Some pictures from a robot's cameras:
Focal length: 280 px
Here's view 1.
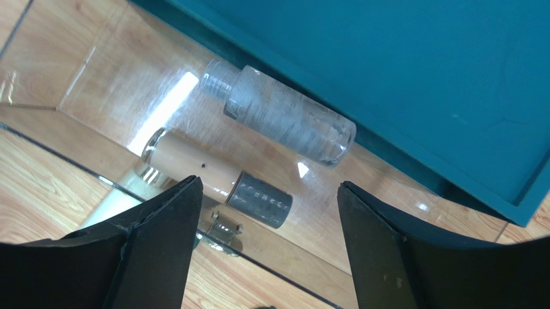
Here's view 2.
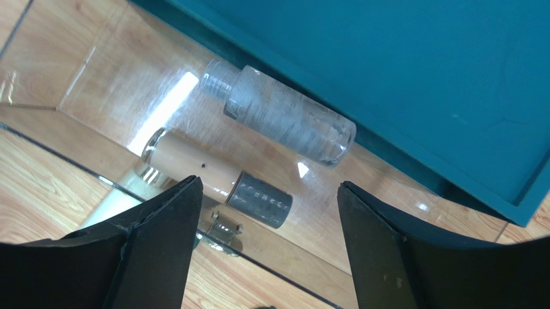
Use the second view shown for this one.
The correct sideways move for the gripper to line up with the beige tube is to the left.
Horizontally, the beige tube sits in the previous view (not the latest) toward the left.
